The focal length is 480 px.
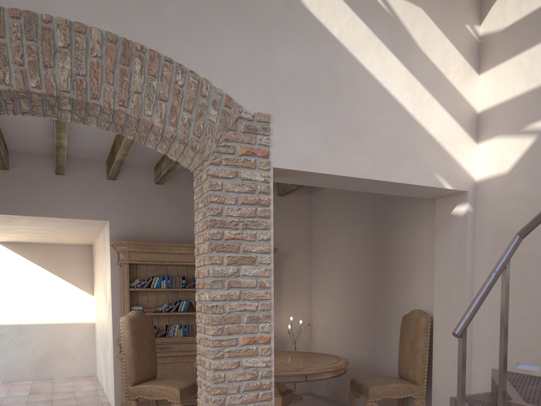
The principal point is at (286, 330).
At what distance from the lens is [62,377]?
8089mm

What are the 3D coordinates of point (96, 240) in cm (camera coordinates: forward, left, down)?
(721, 286, -137)

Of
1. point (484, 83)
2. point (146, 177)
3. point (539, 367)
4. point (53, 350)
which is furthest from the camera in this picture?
point (53, 350)

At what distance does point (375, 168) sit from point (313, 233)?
3.05m

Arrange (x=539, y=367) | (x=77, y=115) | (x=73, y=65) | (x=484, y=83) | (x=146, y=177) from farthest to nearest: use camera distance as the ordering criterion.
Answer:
(x=146, y=177) → (x=484, y=83) → (x=539, y=367) → (x=77, y=115) → (x=73, y=65)

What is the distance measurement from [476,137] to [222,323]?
2692mm

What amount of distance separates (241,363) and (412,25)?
9.46 feet

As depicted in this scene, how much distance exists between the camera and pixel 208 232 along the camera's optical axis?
3.10 m

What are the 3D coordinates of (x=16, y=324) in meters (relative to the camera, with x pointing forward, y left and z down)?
(7.75, 4.37, -0.10)

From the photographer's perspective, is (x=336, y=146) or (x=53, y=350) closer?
(x=336, y=146)

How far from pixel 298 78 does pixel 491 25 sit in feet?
5.96

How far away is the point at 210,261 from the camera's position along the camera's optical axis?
3093 mm

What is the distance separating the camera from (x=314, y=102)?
3.34 meters

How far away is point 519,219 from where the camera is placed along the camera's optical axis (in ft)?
12.1

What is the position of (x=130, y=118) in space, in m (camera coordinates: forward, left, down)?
(2.85, 0.93, -1.27)

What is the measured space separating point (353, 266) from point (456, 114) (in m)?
2.18

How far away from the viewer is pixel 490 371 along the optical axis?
13.1 feet

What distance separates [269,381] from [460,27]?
323 centimetres

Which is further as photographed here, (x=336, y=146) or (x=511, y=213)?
(x=511, y=213)

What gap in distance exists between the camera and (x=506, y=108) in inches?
148

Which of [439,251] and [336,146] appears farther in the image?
[439,251]

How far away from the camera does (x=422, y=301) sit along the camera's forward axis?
15.4 feet

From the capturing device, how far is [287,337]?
6.60 m
